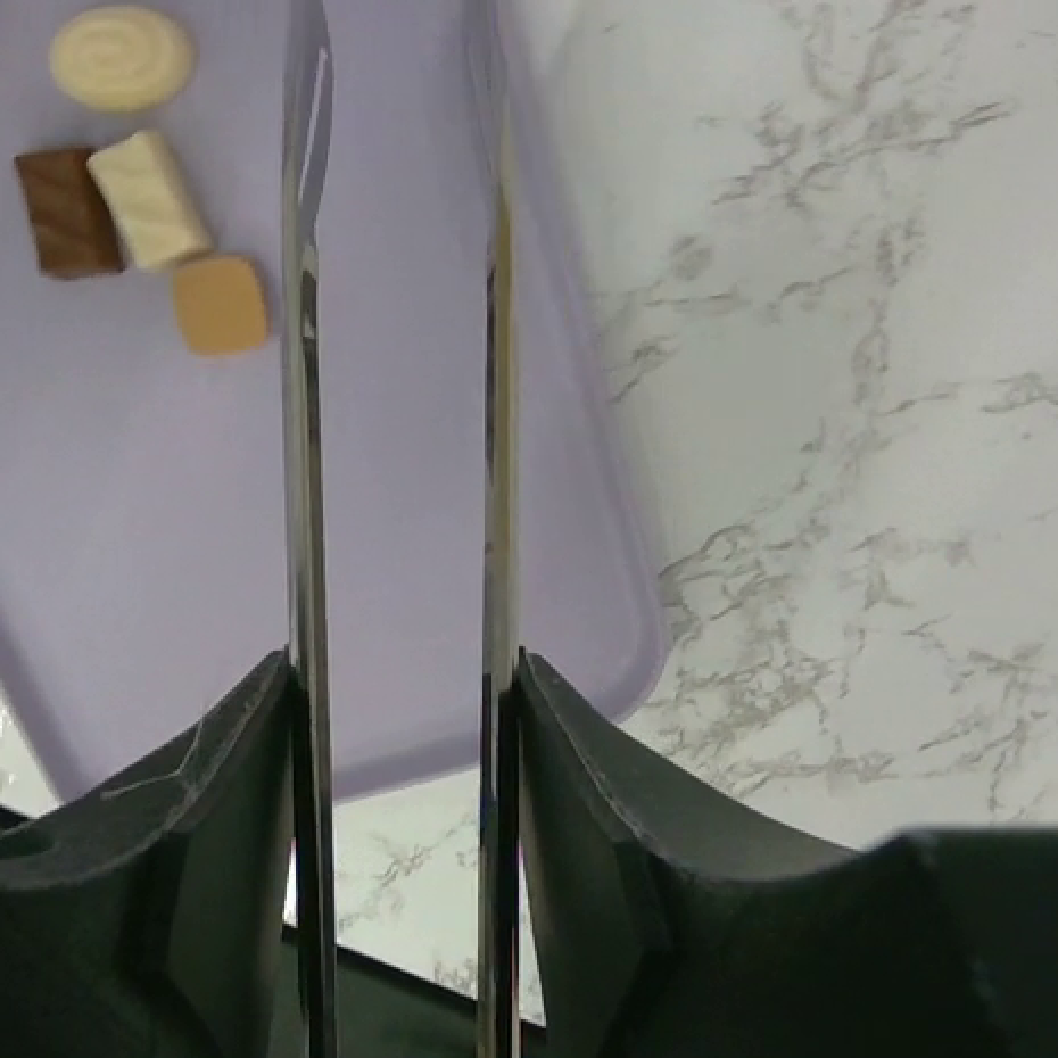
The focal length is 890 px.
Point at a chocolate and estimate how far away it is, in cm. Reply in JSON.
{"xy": [78, 244], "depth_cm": 25.2}
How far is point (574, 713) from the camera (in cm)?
11.3
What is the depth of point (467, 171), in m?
0.258
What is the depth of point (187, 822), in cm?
7.9
